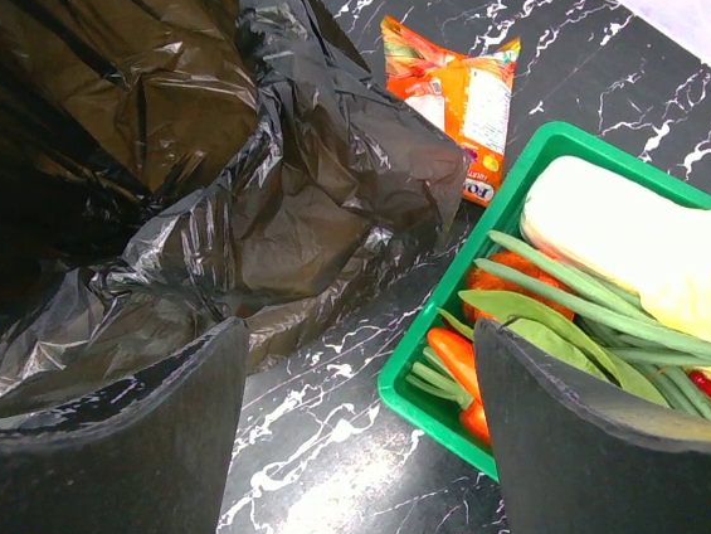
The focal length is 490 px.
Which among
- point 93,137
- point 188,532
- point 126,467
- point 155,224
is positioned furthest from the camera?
point 93,137

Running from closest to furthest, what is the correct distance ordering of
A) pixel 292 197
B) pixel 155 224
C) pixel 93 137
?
1. pixel 155 224
2. pixel 292 197
3. pixel 93 137

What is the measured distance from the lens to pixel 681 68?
425 millimetres

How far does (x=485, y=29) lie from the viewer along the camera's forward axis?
462 mm

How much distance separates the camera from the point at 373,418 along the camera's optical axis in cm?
39.6

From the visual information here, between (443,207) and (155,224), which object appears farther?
(443,207)

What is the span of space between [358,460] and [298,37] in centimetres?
32.7

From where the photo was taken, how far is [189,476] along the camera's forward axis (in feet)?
0.321

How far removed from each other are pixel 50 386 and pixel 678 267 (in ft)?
1.124

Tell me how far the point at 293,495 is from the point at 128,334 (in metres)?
0.275

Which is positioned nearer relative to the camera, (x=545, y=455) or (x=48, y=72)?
(x=545, y=455)

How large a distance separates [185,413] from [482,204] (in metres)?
0.352

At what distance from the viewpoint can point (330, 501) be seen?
387 mm

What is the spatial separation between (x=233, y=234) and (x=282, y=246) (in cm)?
2.4

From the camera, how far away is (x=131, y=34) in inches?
12.51

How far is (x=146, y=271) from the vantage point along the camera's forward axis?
147 millimetres

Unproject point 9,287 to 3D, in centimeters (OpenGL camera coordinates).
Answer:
(-19.6, -1.2, -28.1)

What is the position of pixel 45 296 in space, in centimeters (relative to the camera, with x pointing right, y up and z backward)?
(-10.9, -1.0, -17.5)

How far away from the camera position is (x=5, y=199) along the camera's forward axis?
1.011 ft

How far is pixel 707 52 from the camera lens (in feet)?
1.367

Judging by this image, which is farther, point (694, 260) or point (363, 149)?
point (694, 260)

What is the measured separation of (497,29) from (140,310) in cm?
43.3

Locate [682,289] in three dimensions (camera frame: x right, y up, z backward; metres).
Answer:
(0.207, -0.014, -0.303)
